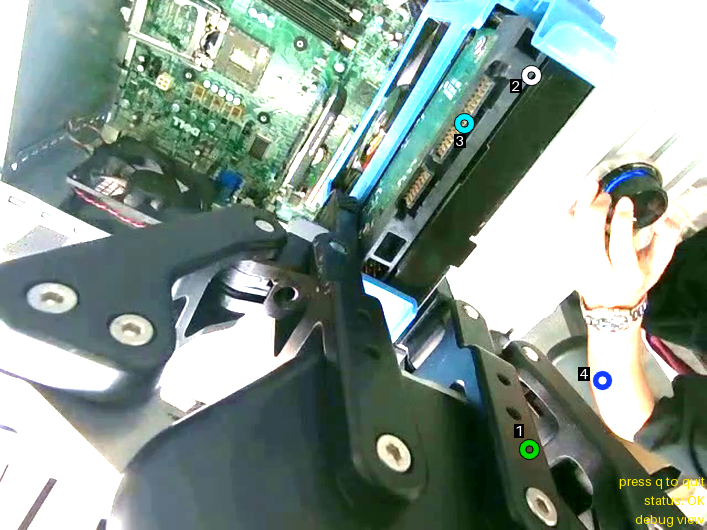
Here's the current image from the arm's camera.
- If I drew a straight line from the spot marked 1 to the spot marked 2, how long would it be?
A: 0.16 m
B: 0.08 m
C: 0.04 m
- B
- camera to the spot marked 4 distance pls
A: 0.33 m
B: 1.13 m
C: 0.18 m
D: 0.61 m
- D
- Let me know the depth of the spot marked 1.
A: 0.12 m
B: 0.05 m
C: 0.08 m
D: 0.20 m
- C
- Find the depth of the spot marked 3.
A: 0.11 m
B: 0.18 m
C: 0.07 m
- A
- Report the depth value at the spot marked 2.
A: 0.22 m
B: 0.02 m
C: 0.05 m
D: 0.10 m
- D
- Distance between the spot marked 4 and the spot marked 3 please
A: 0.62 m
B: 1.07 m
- A
